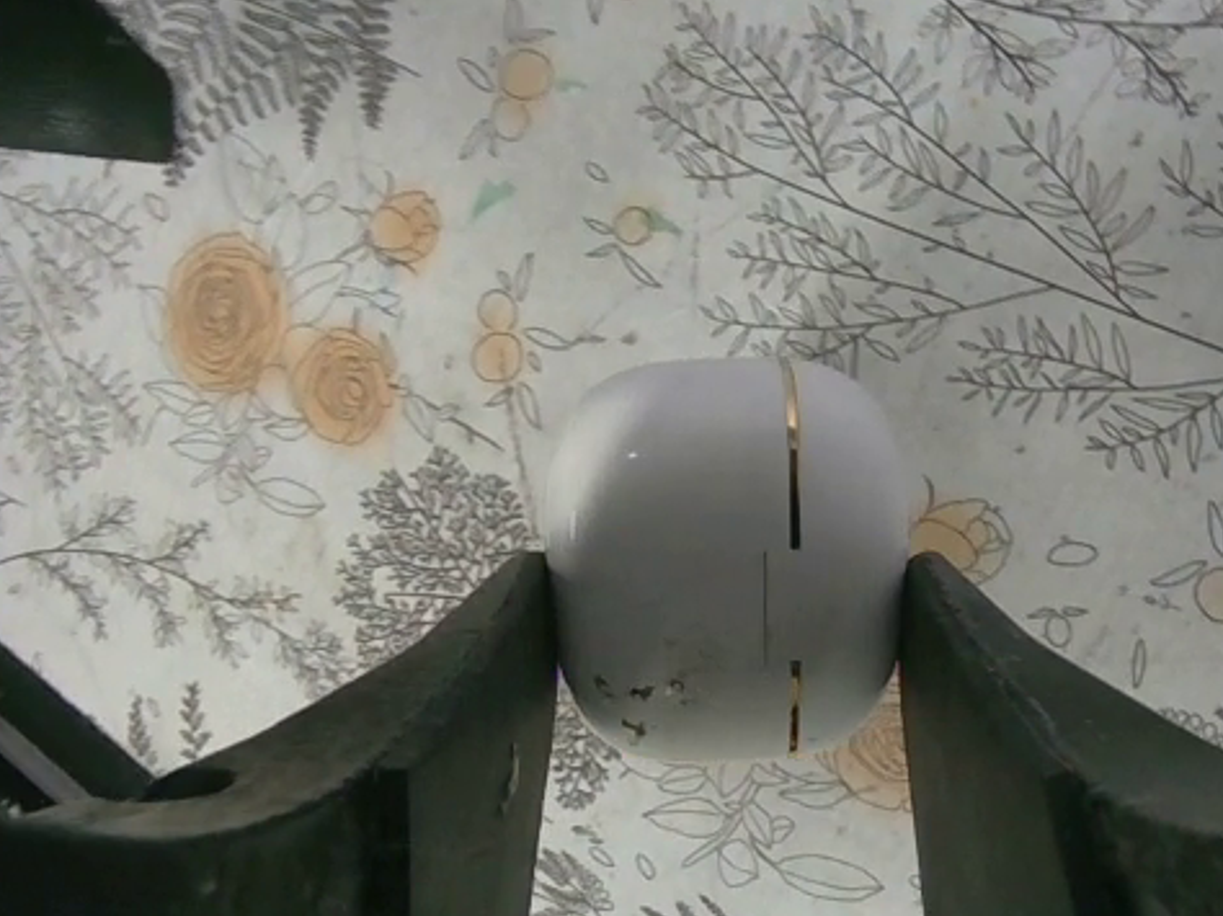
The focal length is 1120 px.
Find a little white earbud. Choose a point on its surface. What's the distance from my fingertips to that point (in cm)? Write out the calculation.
Where the fingertips would meet: at (729, 578), depth ≈ 14.9 cm
Little white earbud: at (728, 478), depth ≈ 12.9 cm
Ahead = object depth - fingertip depth = 12.9 - 14.9 = -2.0 cm
Right of the fingertips ≈ 0.0 cm
Down from the fingertips ≈ -1.4 cm
Total distance = √(ahead² + right² + down²) = √((-2.0)² + 0.0² + (-1.4)²) = 2.4 cm
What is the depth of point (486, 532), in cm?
24.4
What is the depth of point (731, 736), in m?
0.139
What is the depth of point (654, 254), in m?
0.229
